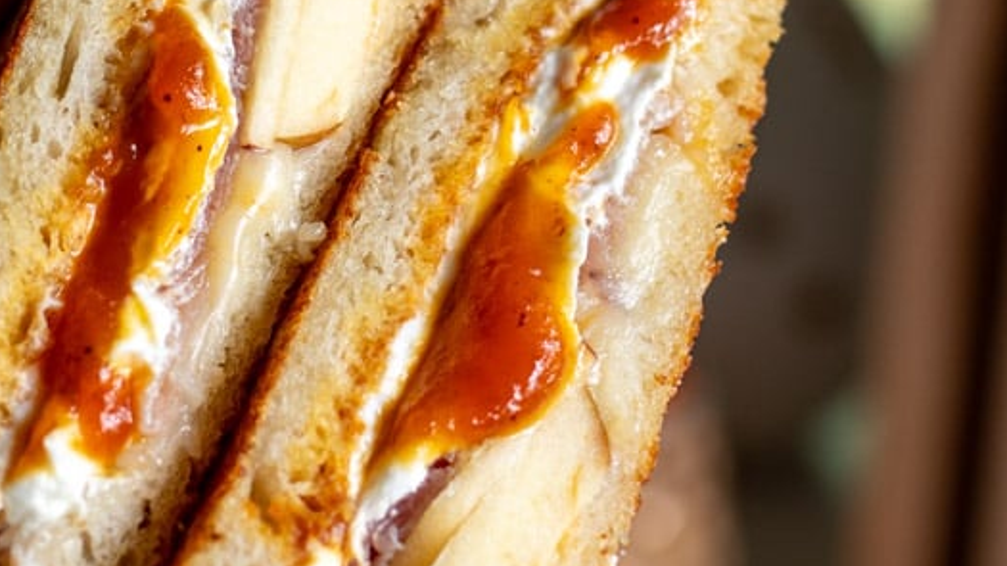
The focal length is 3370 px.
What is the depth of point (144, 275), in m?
0.360
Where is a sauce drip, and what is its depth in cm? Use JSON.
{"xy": [133, 238], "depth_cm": 36.0}
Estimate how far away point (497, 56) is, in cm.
37.5
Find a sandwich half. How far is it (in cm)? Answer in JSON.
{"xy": [146, 146], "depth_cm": 36.1}
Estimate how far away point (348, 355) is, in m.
0.362
